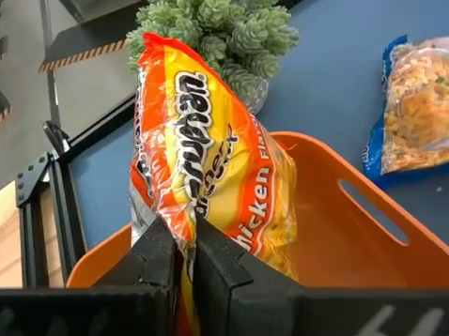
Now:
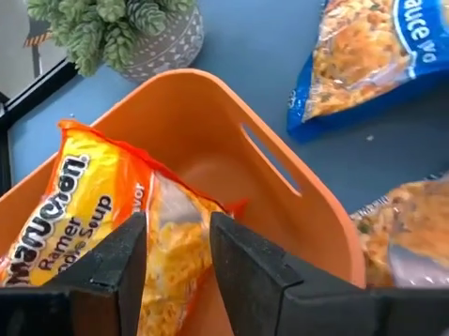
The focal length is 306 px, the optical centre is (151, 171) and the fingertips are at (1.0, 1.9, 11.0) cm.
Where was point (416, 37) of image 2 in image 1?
out of view
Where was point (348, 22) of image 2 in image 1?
[415, 90]
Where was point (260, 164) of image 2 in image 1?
[356, 214]
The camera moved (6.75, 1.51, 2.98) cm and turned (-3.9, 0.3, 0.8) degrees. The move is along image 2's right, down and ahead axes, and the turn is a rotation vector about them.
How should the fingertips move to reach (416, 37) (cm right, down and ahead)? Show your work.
Same point in image 1: out of view, so can't triangulate
Depth ~ 15.2 cm
Right of the camera ~ 13.4 cm
Down from the camera ~ -6.8 cm
Offset = (right, down, depth) - fingertips = (13.4, -6.8, 15.2) - (1.0, 1.9, 11.0) = (12.4, -8.7, 4.2) cm
Between the fingers? no
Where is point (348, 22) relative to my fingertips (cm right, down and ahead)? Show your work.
Same point in image 1: (415, 90)
Lens distortion: small
Corrected for the turn = (415, 90) rotated by (3.9, -0.3, -0.8) degrees = (416, 64)
Parallax in x = 416 - 348 = 68 px
Pixels from centre = 416 - 151 = 265 px
Depth = (focal length * move right - pixels from centre * move ahead) / parallax = (306 * 6.75 - 265 * 2.98) / 68 = (2065.5 - 789.7) / 68 = 1275.8 / 68 = 18.8 cm
Right of the camera ~ 12.3 cm
Down from the camera ~ -9.4 cm
Offset = (right, down, depth) - fingertips = (12.3, -9.4, 18.8) - (1.0, 1.9, 11.0) = (11.3, -11.3, 7.8) cm
Between the fingers? no
